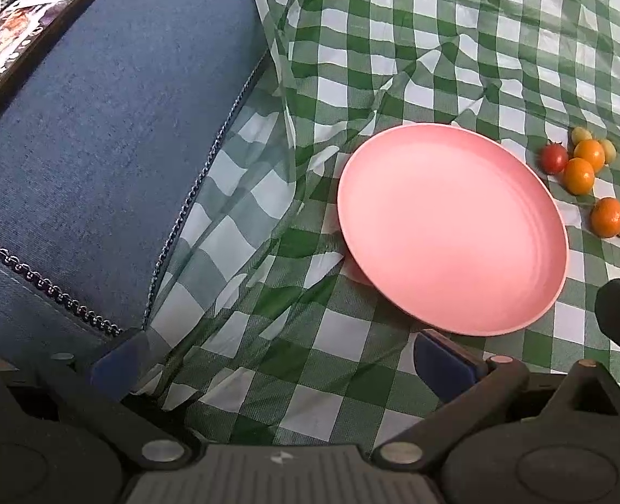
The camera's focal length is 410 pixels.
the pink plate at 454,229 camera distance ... 12.4 inches
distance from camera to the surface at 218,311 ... 9.9 inches
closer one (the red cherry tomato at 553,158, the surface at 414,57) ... The red cherry tomato at 553,158
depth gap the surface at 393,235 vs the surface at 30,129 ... 5.8 inches
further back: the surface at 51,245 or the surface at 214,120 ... The surface at 214,120
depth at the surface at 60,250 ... 6.3 inches
